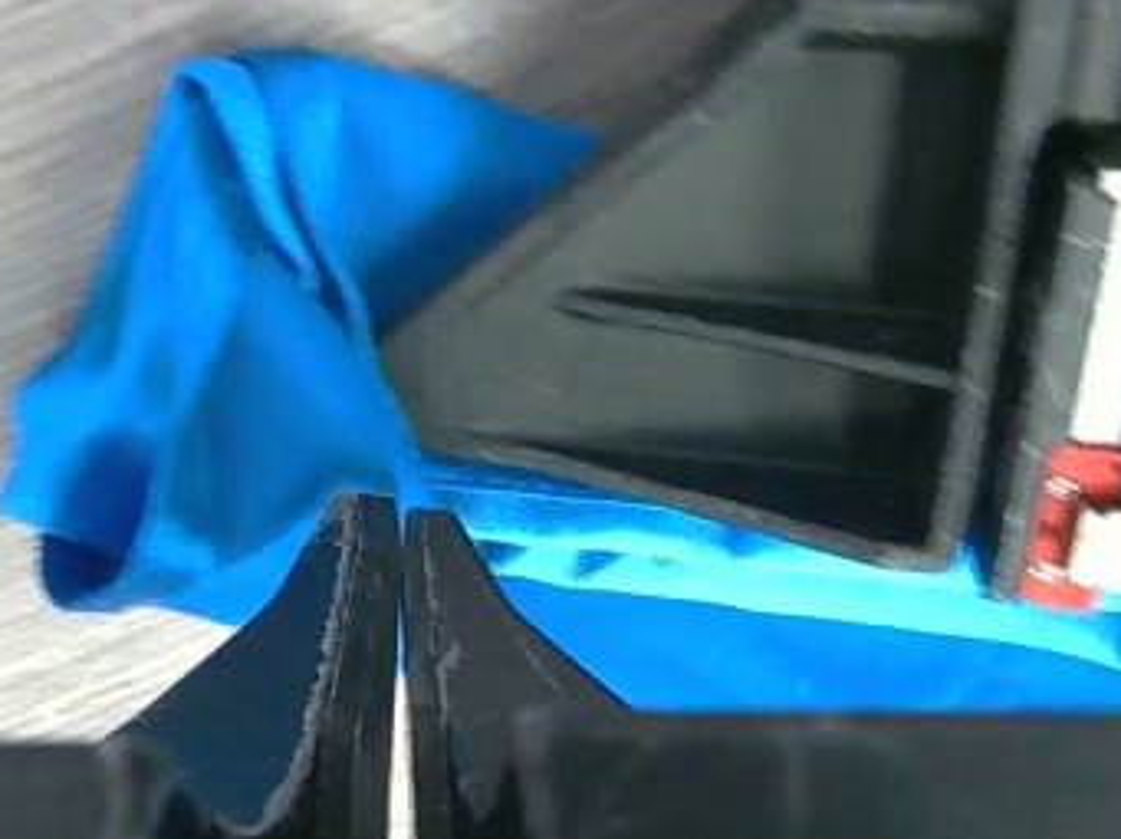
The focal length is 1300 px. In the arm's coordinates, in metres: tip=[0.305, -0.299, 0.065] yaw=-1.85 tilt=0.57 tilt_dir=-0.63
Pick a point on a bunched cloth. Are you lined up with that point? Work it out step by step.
Bunched cloth: at (258, 297)
Going straight down, the gripper lands at: (325, 378)
Error right in the picture ≈ -0.012 m
Error up in the picture ≈ 0.019 m
Picture right, in the arm's axes = (cos(yaw), sin(yaw)) = (cos(-1.85), sin(-1.85)) = (-0.276, -0.961)
Picture up, in the arm's axes = (-sin(yaw), cos(yaw)) = (0.961, -0.276)
Move = error right * picture right + error up * picture up = -0.012 * (-0.276, -0.961) + 0.019 * (0.961, -0.276) = (0.022, 0.006) m
Target = tip + move = (0.305, -0.299) + (0.022, 0.006) = (0.327, -0.293) m
Distance to move = sqrt(0.022^2 + 0.006^2) = 0.023 m
Lined up (within 0.02 m)? 0.023 >= 0.02, so no
